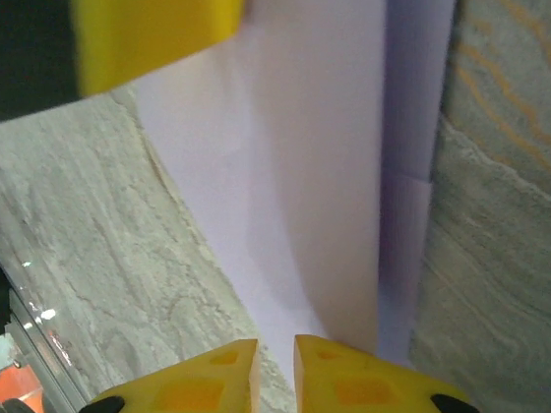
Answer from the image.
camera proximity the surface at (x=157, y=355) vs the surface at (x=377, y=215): the surface at (x=377, y=215)
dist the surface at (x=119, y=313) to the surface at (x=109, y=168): 7 cm
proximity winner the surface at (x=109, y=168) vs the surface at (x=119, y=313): the surface at (x=109, y=168)
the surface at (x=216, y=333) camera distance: 13 cm
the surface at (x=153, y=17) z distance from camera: 7 cm
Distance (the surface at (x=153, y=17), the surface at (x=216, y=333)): 10 cm
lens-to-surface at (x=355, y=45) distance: 7 cm
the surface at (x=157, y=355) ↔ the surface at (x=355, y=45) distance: 15 cm
